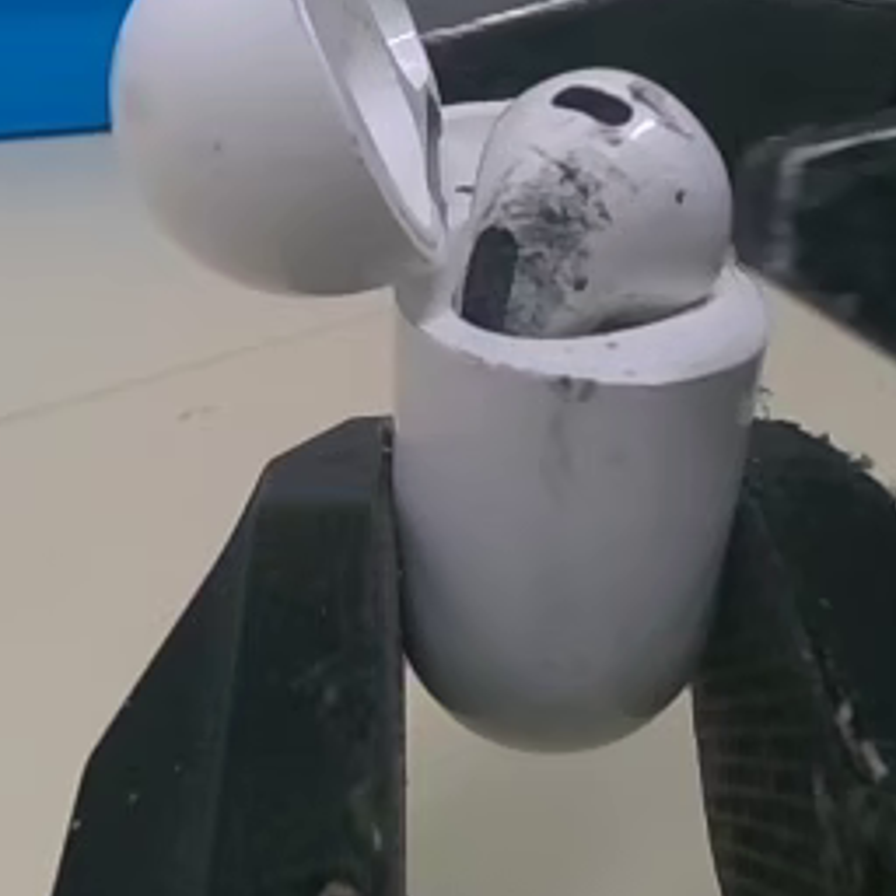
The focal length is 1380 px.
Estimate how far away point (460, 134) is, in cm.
7.6
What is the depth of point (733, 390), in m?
0.069
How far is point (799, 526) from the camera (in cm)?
7.2
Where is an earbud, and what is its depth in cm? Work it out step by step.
Location: (603, 187)
Edges: (593, 71), (593, 330)
Size in the image = 330 - 71 = 259 px
True size ~ 1.4 cm
Depth = focal length * true size / size in the image = 1380 * 1.4 / 259 = 7.5 cm
